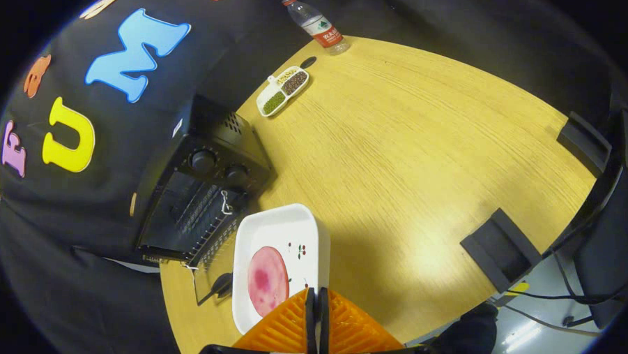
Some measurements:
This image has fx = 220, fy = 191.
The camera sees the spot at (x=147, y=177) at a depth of 15.3 in.
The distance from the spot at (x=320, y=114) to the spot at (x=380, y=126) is 6.2 in.
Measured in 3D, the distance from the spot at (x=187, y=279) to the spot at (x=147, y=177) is 15.1 in.
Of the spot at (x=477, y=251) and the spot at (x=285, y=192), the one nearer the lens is the spot at (x=477, y=251).
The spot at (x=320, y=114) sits 17.4 in from the camera.
